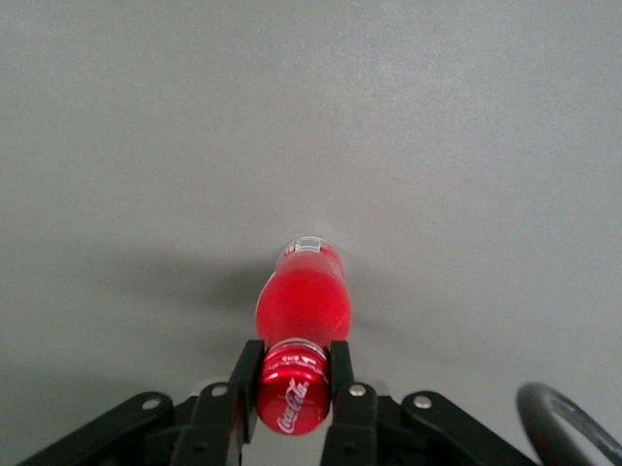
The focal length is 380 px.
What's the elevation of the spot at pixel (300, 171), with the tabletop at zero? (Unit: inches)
0.0 inches
